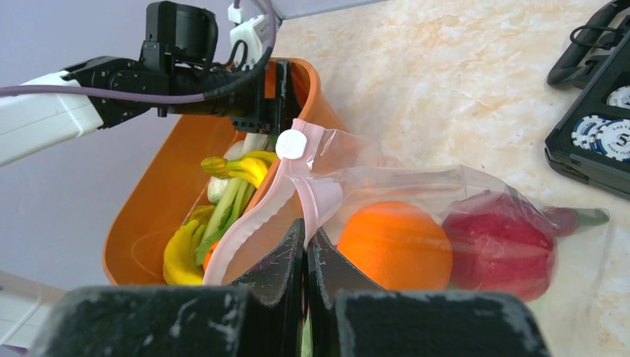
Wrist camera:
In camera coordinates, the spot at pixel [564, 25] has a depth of 0.429m.
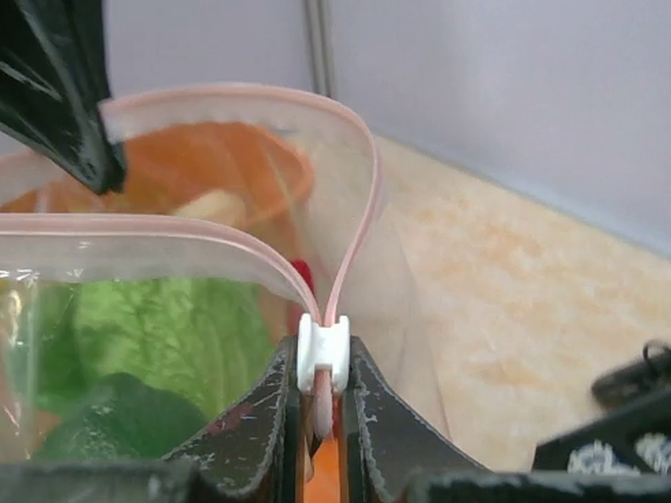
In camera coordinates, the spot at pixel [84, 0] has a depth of 0.219m.
